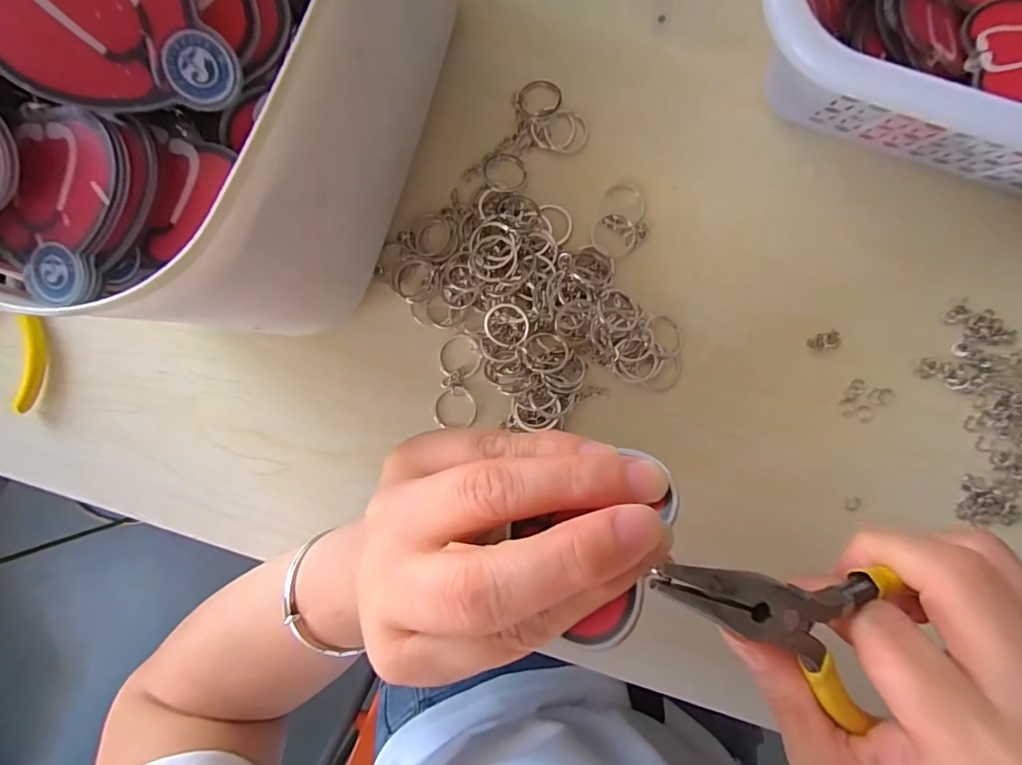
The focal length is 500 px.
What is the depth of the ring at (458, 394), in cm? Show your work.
Endpoints: (433, 407), (477, 407)
Real size ≈ 2.5 cm
Apparent size = 477 - 433 = 44 px
Distance = focal length * real size / apparent size = 500 * 2.5 / 44 = 28.4 cm
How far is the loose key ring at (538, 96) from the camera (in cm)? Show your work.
Endpoints: (514, 99), (562, 99)
Real size ≈ 2.7 cm
Apparent size = 562 - 514 = 48 px
Distance = focal length * real size / apparent size = 500 * 2.7 / 48 = 28.1 cm
